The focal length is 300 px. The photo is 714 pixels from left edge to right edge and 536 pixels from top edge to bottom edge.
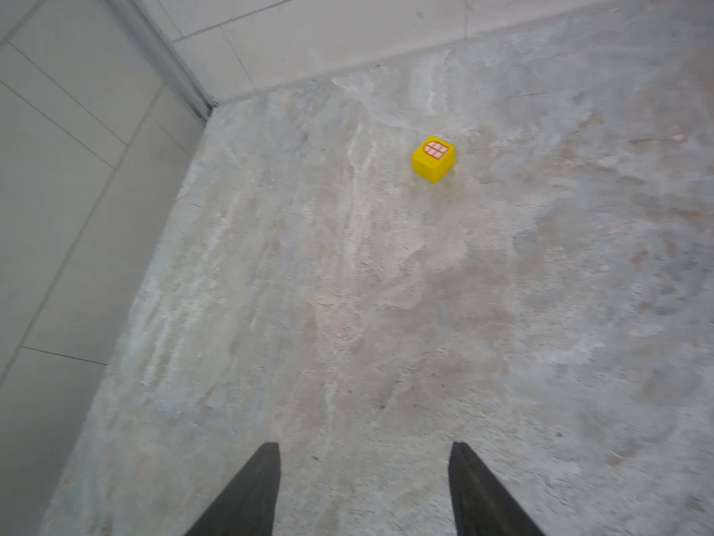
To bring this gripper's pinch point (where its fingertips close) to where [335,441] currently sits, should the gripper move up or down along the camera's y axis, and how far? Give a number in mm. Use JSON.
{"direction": "down", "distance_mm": 57}

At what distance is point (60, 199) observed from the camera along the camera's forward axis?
1.055 feet

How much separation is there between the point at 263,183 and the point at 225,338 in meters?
0.167

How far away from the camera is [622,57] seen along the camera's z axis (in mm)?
277

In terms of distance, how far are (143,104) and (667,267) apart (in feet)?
1.843

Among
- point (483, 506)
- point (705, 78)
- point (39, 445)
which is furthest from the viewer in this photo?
point (39, 445)

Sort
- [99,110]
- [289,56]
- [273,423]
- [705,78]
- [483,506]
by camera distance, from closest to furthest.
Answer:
[483,506], [273,423], [705,78], [99,110], [289,56]

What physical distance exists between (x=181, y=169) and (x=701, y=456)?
0.574m

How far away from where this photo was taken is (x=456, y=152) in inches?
11.19

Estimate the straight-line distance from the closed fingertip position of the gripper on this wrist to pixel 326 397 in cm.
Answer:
13.3

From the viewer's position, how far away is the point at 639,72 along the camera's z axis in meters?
0.264

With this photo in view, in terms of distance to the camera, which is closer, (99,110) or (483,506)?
(483,506)

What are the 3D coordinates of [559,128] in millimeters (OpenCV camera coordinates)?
(178, -113, 262)

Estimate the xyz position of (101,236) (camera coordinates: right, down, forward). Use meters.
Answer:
(-0.291, -0.033, 0.351)

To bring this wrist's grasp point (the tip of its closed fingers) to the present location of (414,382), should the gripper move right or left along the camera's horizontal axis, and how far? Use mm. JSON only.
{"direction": "right", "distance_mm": 38}

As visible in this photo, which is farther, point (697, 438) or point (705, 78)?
point (705, 78)

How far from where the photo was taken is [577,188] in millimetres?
232

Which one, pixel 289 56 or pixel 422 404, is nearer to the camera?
pixel 422 404

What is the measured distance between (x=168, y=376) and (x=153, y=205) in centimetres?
23.8

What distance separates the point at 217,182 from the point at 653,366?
16.87 inches

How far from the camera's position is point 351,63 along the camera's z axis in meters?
0.419

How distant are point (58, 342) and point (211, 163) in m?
0.244

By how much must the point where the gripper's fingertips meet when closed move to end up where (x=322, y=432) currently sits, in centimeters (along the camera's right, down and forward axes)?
(-2.6, 5.4, 11.7)

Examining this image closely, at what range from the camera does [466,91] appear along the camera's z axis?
0.317 m

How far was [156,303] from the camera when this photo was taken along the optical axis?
0.315 m

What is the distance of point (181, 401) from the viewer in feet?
0.832

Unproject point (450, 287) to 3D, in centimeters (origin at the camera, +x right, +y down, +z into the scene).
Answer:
(7.2, 1.5, 22.7)
